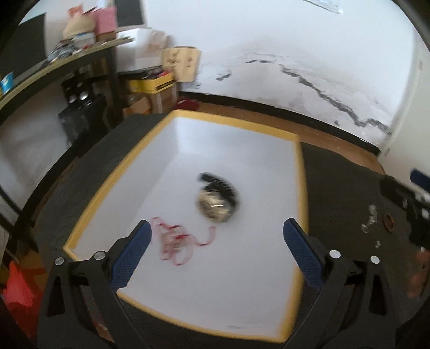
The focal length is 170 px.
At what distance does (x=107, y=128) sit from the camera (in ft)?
2.949

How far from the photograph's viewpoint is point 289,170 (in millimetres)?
333

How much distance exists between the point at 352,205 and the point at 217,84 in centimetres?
153.5

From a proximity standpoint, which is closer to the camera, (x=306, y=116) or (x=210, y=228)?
(x=210, y=228)

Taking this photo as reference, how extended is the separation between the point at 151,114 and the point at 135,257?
1.768ft

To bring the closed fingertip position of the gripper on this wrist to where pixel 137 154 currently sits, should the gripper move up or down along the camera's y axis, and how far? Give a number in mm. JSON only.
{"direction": "up", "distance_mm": 64}

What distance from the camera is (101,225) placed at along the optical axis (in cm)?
17.7

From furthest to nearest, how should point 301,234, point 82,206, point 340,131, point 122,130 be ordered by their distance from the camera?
point 340,131, point 122,130, point 82,206, point 301,234

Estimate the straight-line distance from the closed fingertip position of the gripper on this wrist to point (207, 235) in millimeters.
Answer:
139

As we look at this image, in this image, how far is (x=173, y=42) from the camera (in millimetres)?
1202

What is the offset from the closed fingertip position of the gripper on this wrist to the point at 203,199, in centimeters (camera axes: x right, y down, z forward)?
(-1.8, 0.5, 12.7)

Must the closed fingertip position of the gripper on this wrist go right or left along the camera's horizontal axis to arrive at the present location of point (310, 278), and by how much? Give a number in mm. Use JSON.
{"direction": "right", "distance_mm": 51}

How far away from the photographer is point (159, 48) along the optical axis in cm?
105.4

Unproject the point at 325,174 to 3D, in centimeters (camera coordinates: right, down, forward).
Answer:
(28.7, 0.2, 36.6)

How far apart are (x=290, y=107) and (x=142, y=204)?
158.9 centimetres

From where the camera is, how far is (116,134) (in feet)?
1.422

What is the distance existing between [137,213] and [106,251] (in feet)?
0.306

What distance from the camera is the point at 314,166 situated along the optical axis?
38.5 cm

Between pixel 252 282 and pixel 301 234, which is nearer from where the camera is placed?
pixel 301 234

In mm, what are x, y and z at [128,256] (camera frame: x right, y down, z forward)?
(-47, 45, 72)

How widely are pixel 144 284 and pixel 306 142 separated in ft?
4.857

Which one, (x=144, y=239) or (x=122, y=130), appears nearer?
(x=144, y=239)

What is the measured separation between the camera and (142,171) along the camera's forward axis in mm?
257

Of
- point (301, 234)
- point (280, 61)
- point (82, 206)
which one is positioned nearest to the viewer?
point (301, 234)

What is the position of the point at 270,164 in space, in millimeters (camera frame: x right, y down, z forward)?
(118, -20, 339)

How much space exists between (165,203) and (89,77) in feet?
3.191

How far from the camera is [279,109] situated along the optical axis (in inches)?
57.04
